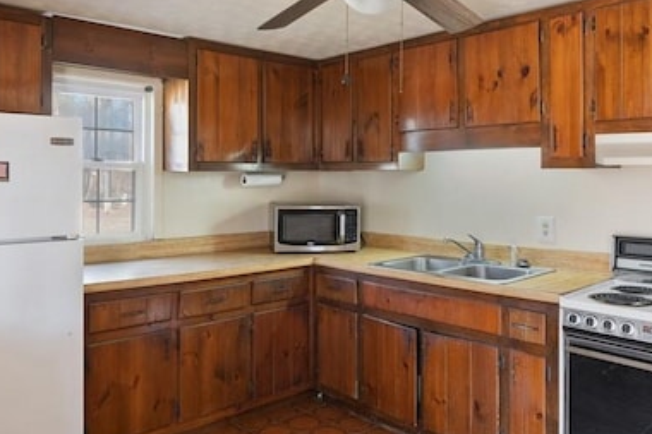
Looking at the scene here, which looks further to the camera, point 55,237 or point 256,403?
point 256,403

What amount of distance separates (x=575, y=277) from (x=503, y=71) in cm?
112

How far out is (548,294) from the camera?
246 centimetres

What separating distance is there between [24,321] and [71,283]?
23cm

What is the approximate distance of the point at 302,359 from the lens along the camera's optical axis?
3.52m

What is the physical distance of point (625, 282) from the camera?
2.69 m

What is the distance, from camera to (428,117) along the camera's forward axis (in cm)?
328

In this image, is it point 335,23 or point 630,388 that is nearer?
point 630,388

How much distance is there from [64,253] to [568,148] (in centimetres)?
239

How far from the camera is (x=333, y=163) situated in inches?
152

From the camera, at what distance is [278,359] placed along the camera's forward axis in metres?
3.39

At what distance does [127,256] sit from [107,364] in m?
0.80

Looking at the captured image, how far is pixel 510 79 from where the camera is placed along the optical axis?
9.48 ft

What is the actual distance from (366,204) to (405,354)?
1.37 m

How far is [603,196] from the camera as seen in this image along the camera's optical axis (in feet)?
9.50

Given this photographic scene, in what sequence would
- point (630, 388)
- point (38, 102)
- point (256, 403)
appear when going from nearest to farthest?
1. point (630, 388)
2. point (38, 102)
3. point (256, 403)

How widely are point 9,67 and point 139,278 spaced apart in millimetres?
1228

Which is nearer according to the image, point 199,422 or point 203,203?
point 199,422

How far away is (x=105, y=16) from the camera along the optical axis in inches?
110

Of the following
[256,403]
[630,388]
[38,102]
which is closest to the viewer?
[630,388]

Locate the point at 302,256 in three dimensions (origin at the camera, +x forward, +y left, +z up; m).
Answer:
(3.59, 0.16, -0.25)

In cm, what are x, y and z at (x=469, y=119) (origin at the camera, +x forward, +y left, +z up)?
(308, -80, 55)

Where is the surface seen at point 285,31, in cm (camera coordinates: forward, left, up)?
(315, 24, 109)
